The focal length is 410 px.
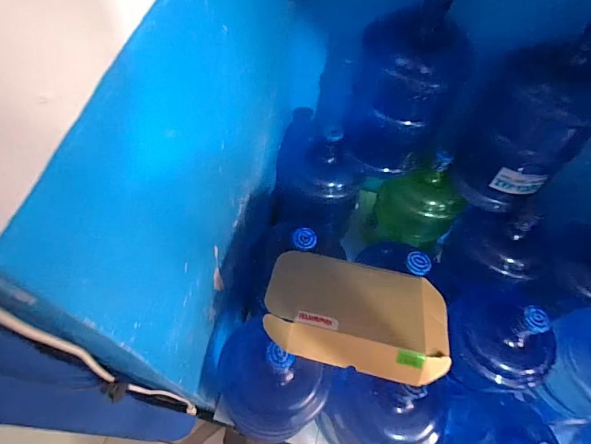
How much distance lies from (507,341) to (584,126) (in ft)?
1.714

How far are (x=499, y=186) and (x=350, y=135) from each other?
0.405 m

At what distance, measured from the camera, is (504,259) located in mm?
1115

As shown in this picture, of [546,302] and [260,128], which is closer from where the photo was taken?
[260,128]

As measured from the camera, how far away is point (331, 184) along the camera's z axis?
1.190 meters

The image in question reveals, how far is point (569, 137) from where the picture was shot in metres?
0.939

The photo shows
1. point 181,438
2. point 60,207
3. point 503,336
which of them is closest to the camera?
point 60,207

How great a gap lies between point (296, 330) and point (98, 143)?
1.728ft

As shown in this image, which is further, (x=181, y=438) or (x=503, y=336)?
(x=181, y=438)

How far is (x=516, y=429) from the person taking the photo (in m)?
0.865

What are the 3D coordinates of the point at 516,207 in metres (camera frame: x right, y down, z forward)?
(0.575, -0.036, 1.051)

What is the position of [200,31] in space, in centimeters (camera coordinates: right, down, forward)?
(-12.1, -24.2, 51.4)

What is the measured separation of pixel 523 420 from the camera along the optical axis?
34.91 inches

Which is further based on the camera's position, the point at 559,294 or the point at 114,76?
the point at 559,294

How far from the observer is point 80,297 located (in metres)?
0.373

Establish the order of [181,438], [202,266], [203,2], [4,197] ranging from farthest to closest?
[181,438] > [202,266] > [203,2] > [4,197]

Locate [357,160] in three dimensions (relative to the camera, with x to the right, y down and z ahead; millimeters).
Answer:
(177, -176, 1160)

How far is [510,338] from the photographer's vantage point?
928 mm

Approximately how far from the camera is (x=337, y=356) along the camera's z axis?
76.8 centimetres

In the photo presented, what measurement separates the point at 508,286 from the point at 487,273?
6.5 cm

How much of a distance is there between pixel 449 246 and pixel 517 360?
1.309 ft

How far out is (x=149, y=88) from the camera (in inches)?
16.61

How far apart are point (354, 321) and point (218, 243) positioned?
310 mm
